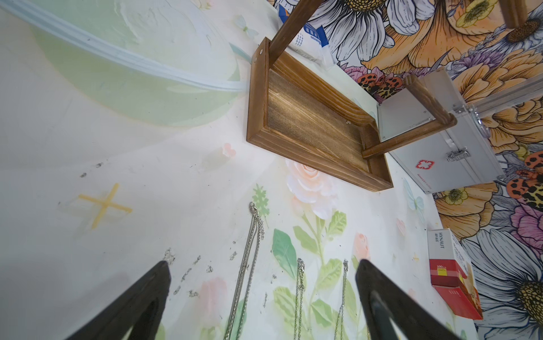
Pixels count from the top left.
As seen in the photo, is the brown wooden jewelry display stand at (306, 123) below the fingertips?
no
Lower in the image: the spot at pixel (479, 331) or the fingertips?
the spot at pixel (479, 331)
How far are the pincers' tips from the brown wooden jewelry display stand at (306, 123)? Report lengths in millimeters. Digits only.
267
